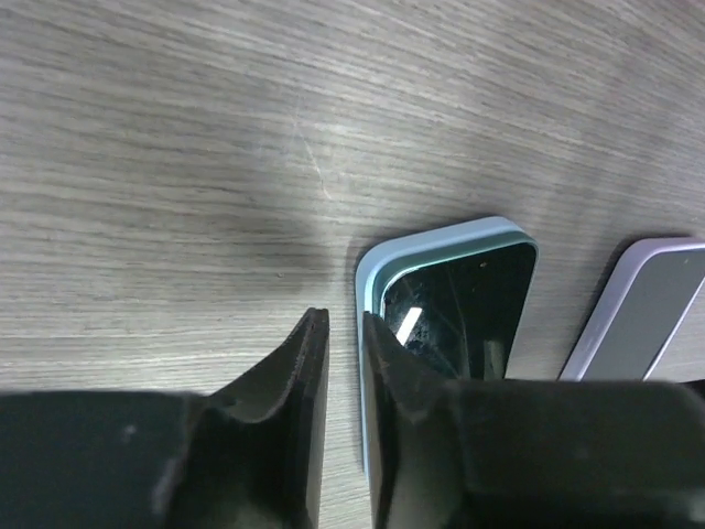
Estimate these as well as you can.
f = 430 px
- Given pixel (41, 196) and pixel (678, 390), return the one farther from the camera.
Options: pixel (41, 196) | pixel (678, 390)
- pixel (41, 196)
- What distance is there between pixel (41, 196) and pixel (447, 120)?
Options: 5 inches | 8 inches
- 5 inches
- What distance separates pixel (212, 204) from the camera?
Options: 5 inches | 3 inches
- 5 inches
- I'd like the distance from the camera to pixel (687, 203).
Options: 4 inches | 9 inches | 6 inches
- 9 inches
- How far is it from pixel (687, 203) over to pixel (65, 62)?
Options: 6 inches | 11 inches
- 11 inches
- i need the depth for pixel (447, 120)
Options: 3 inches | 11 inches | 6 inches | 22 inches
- 6 inches
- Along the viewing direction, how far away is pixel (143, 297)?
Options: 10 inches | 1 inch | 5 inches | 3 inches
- 5 inches
